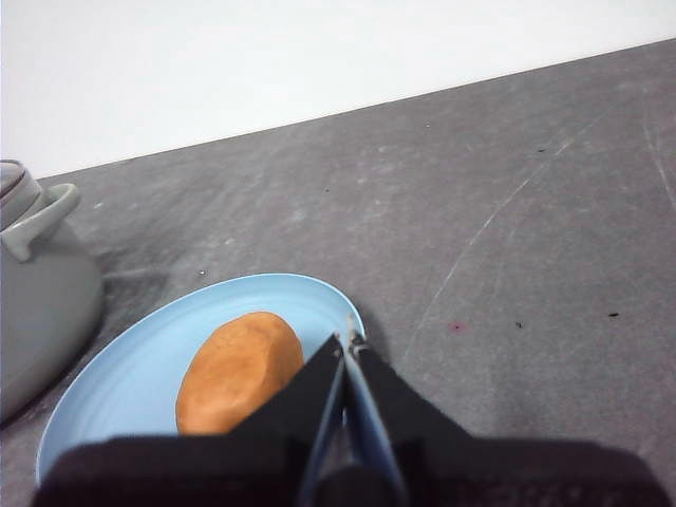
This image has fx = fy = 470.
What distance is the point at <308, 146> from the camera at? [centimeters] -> 67.2 cm
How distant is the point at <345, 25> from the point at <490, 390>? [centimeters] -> 61.1 cm
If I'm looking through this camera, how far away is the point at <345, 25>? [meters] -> 0.704 m
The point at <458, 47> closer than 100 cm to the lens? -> Yes
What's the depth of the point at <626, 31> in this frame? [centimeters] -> 64.7 cm
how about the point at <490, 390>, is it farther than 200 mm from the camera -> Yes
